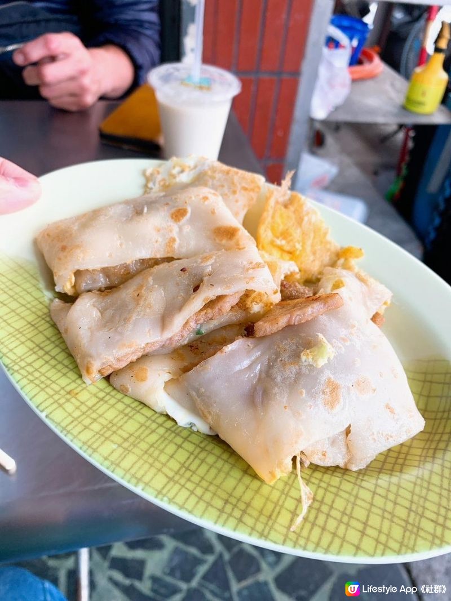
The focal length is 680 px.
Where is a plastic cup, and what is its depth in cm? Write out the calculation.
Position in the image: (194, 108)
Opposite edges: (189, 65), (196, 154)
Apparent size = sqrt((196 - 189)^2 + (154 - 65)^2) = 89 px
True size ≈ 9.8 cm
Distance = focal length * true size / apparent size = 680 * 9.8 / 89 = 74.9 cm
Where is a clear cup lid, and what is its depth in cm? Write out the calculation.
Position in the image: (190, 91)
Opposite edges: (147, 78), (240, 88)
Apparent size = sqrt((240 - 147)^2 + (88 - 78)^2) = 94 px
True size ≈ 10.2 cm
Distance = focal length * true size / apparent size = 680 * 10.2 / 94 = 73.8 cm
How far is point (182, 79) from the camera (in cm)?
75.4
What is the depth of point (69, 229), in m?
0.590
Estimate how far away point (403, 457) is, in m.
0.525
